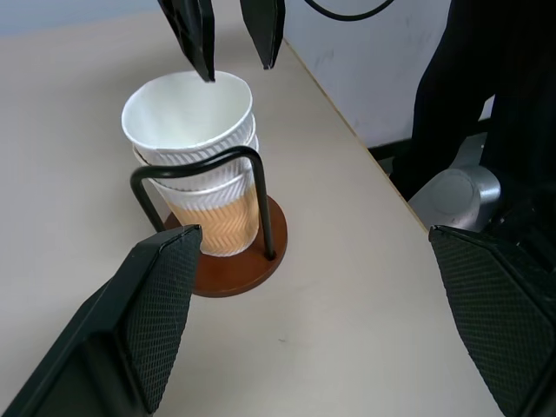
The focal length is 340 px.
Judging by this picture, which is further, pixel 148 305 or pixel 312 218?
pixel 312 218

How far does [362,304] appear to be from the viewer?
256 mm

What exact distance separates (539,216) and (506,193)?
62mm

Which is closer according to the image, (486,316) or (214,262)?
(486,316)

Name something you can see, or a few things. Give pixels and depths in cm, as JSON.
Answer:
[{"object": "holder", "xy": [228, 265], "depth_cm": 26.5}, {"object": "cups", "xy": [208, 193], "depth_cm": 19.8}]

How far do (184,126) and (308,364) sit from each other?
0.602ft

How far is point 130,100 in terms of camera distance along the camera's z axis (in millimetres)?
202

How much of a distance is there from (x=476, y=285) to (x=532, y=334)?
1.9 centimetres

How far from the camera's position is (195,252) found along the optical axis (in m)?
0.10

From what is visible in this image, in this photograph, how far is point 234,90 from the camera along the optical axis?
0.21 metres

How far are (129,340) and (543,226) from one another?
48.1 centimetres

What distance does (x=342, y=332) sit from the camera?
246mm

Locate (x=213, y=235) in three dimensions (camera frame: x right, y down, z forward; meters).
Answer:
(-0.045, 0.018, 0.238)

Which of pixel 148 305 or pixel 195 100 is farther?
pixel 195 100

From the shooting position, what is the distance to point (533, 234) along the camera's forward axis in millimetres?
408

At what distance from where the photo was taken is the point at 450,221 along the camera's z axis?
18.86 inches

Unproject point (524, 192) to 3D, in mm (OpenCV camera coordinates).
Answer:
(329, -23, 454)

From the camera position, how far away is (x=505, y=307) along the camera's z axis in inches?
2.75
